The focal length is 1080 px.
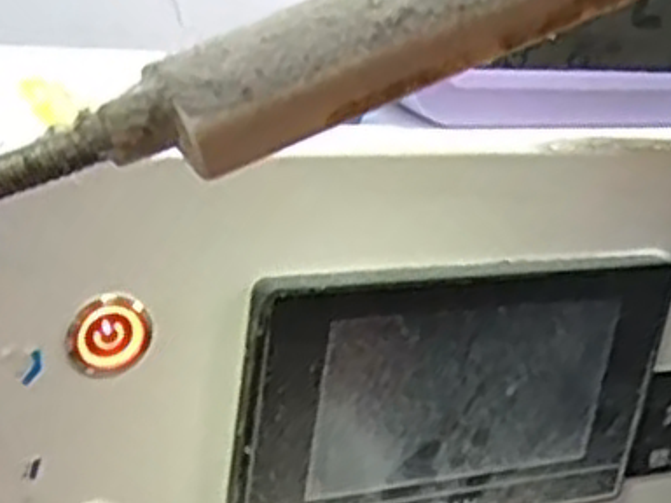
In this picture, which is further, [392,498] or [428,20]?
[392,498]

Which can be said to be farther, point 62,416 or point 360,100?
point 62,416

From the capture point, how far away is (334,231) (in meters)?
0.282

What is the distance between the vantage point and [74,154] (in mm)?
146

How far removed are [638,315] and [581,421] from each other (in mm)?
37

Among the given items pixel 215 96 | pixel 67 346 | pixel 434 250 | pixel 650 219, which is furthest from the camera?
pixel 650 219

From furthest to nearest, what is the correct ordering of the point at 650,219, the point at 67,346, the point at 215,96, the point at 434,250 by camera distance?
the point at 650,219 > the point at 434,250 > the point at 67,346 > the point at 215,96

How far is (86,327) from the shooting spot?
260mm

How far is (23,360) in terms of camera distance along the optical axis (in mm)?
255

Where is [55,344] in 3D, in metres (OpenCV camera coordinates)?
(-0.068, 0.023, 0.258)

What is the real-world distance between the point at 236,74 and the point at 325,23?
0.051 ft

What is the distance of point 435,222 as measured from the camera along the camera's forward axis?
0.294m

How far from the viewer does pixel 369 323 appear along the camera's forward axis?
290 mm

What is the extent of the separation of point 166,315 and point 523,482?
5.31 inches

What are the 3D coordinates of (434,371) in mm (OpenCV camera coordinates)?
(27, 33, 307)

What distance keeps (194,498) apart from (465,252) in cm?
10.0

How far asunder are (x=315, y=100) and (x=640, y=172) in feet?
0.645

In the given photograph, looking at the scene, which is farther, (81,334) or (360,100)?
(81,334)

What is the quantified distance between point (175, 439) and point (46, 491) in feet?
0.116

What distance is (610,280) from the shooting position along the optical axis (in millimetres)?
324

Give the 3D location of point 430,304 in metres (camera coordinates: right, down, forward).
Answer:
(0.026, 0.014, 0.297)

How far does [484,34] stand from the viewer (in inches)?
6.05

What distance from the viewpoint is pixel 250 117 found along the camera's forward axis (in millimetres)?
144
